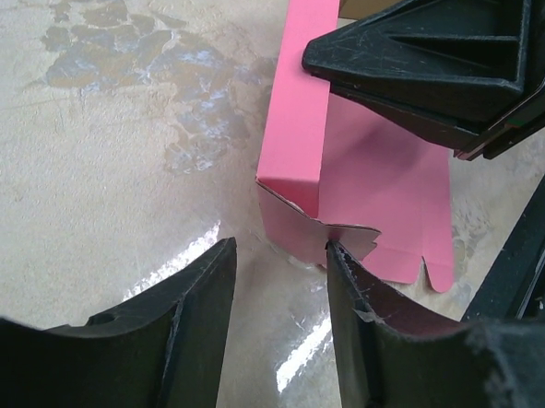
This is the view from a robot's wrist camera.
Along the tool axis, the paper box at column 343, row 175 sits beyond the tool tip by 8.5 cm.
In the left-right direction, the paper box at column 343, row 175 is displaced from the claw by 3.7 cm to the right.
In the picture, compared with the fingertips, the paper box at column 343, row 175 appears higher.
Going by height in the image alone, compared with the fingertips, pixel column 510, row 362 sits lower.
